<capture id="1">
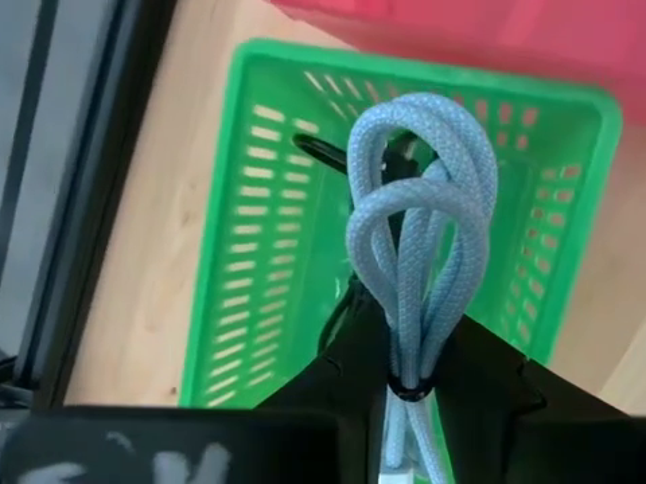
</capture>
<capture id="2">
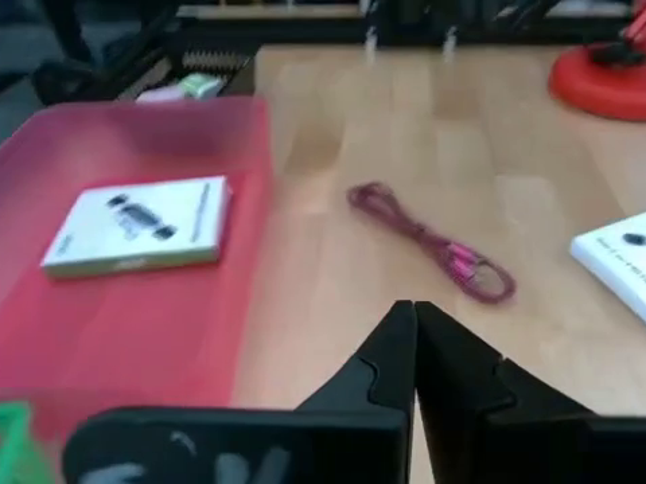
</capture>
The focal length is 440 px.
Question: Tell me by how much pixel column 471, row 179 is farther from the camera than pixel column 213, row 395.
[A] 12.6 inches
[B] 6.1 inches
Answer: B

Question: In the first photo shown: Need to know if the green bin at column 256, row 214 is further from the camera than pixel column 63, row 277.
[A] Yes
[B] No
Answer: B

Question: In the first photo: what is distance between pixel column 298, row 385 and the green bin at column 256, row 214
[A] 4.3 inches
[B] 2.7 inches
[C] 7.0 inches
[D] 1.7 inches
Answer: A

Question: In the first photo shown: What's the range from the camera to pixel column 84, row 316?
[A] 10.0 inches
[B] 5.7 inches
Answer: A

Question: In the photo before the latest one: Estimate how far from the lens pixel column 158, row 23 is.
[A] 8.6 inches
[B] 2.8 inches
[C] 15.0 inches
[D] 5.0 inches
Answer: A

